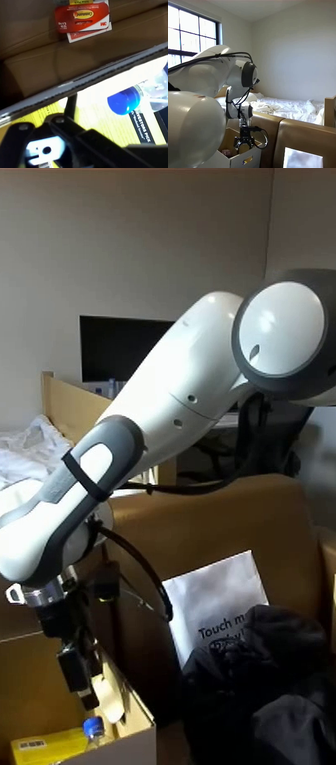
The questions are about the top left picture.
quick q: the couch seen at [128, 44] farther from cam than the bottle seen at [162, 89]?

Yep

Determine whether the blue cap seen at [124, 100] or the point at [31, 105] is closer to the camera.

The point at [31, 105]

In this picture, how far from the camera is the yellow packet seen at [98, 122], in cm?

30.7 centimeters

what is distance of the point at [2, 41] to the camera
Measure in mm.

389 millimeters

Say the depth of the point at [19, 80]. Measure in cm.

39.4 centimeters

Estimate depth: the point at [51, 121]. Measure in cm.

11.7 centimeters

